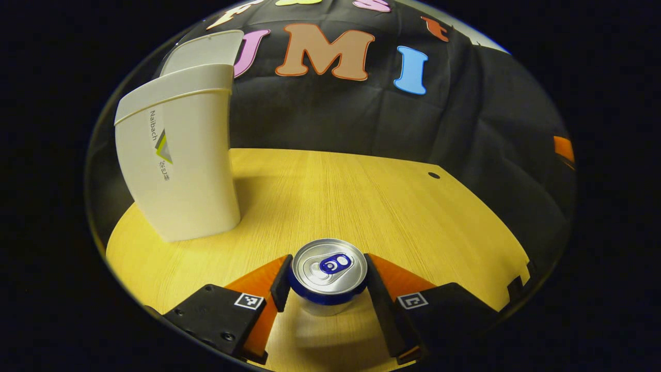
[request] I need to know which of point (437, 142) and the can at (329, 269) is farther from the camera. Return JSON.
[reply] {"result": "point (437, 142)"}
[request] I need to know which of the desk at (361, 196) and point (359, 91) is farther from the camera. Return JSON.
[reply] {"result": "point (359, 91)"}
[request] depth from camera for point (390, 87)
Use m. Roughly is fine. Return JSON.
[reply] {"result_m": 0.46}
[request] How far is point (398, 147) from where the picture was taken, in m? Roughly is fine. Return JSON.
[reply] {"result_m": 0.62}
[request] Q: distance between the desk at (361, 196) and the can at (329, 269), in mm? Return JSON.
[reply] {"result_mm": 283}
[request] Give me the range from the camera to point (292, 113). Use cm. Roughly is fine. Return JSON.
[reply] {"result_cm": 52}
